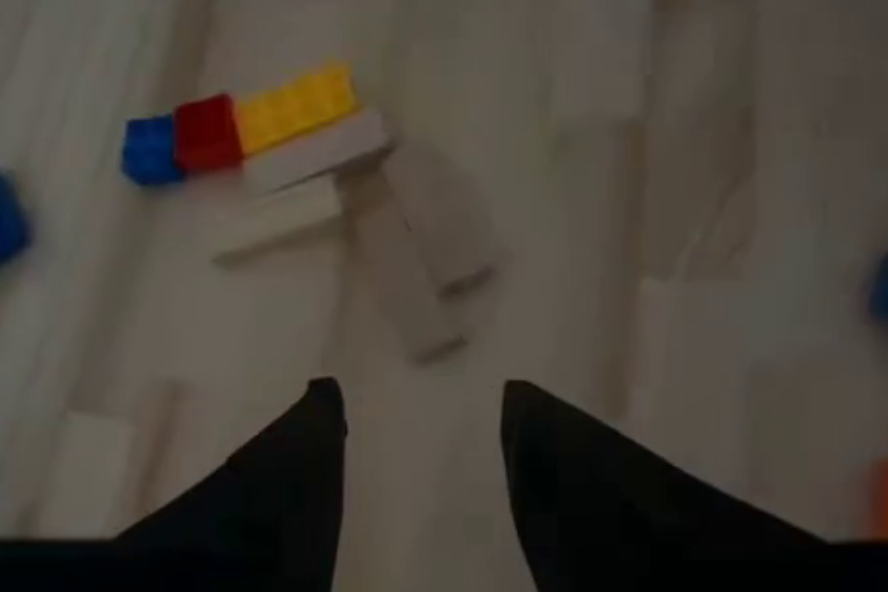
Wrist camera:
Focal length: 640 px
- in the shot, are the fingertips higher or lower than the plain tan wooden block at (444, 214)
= lower
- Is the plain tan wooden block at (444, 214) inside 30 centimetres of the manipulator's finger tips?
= yep
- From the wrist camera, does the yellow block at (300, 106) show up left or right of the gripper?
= left
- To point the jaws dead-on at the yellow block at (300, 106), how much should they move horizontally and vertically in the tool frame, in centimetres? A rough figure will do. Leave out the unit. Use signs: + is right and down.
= (-5, -4)
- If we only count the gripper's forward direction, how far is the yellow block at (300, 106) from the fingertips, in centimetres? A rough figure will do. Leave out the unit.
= 25
